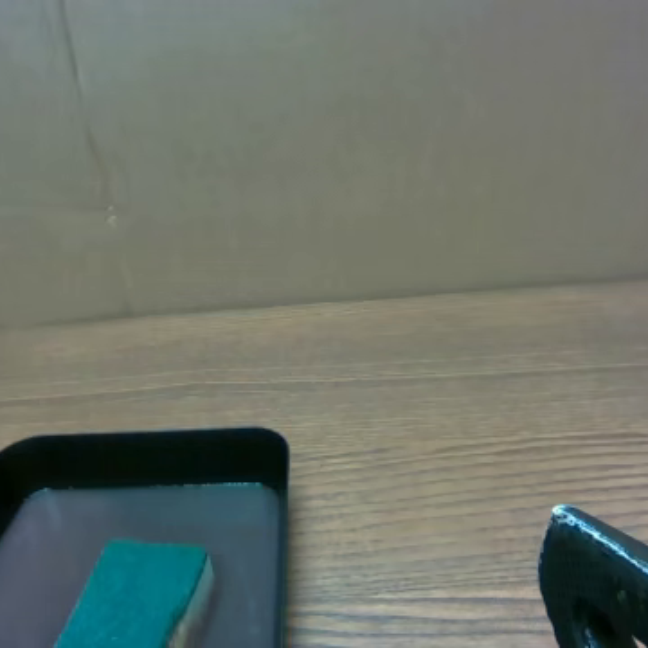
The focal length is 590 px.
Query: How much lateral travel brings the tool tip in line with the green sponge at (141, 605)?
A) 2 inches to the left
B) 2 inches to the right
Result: A) 2 inches to the left
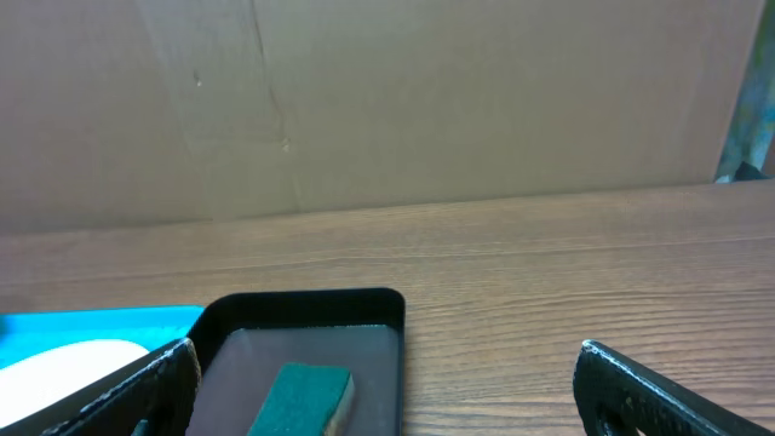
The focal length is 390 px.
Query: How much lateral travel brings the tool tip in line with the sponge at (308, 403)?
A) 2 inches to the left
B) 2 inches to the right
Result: A) 2 inches to the left
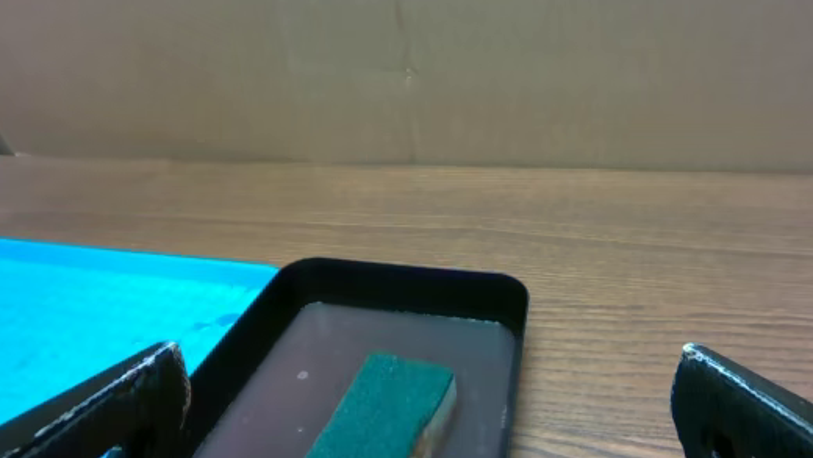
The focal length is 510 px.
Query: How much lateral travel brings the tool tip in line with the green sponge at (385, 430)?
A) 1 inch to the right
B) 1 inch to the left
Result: B) 1 inch to the left
